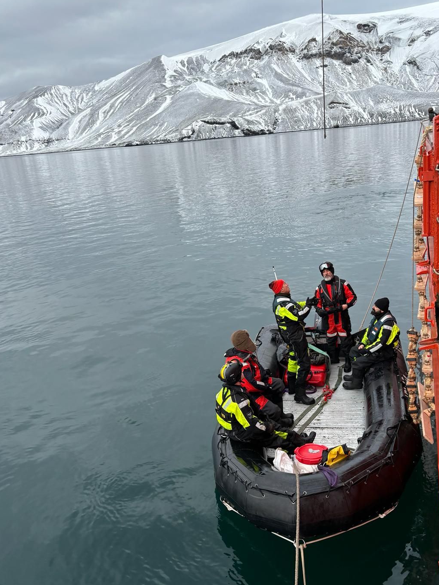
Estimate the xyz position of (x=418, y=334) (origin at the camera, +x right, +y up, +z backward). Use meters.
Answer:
(3.10, -0.66, -7.34)

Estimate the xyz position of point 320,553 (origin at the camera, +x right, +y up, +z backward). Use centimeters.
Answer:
(120, -310, -565)

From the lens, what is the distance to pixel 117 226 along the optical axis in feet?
86.7

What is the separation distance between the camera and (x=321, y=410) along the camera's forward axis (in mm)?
7248

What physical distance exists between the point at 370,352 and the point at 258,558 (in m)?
3.31

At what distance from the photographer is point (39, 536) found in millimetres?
6491

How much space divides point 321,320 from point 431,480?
3.49 metres

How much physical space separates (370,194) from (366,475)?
1028 inches

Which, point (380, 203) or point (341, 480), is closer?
point (341, 480)

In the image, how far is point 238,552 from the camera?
591cm

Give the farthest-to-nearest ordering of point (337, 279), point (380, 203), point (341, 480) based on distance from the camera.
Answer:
1. point (380, 203)
2. point (337, 279)
3. point (341, 480)

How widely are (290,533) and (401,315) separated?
25.3 feet

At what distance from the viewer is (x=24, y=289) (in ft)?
55.4

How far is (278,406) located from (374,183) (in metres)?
29.5

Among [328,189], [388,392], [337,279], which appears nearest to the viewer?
[388,392]

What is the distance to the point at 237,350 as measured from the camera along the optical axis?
6.09 meters

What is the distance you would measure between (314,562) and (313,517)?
0.70 metres

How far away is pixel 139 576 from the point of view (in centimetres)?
574

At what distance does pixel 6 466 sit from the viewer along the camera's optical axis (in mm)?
7952

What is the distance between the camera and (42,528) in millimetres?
6635

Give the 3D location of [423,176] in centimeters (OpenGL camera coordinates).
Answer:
(297, 170, -681)

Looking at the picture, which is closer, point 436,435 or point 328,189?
point 436,435

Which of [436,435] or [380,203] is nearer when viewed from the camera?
[436,435]
